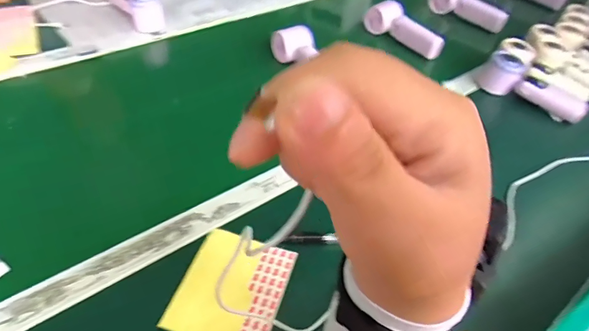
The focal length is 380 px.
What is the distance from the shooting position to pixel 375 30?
83.4 cm

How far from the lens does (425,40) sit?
752 mm

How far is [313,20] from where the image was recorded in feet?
3.779

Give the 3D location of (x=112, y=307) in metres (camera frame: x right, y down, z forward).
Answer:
(-0.267, 0.208, 0.544)

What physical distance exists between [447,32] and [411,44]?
262 mm

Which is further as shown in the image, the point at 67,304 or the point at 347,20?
the point at 347,20

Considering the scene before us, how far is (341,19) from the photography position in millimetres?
1147

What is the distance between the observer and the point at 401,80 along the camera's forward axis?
10.6cm

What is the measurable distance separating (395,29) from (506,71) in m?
0.233

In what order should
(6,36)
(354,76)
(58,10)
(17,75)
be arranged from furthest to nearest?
(58,10)
(6,36)
(17,75)
(354,76)

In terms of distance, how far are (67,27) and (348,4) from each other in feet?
2.420

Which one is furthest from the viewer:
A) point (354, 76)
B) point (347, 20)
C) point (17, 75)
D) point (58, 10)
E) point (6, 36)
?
point (347, 20)

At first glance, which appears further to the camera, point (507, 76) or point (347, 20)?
point (347, 20)

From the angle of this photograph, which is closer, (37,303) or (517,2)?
(37,303)

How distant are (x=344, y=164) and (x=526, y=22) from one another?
1.137 meters

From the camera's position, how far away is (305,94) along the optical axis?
3.68 inches

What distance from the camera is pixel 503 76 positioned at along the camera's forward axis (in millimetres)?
667

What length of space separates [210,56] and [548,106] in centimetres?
65.3

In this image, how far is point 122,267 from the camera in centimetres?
39.1

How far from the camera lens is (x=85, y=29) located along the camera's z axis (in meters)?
0.716

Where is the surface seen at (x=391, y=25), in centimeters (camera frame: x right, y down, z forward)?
(19.6, -28.2, 80.5)

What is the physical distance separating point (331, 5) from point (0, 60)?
85.9cm

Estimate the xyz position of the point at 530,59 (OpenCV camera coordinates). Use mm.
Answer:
(413, -184, 702)
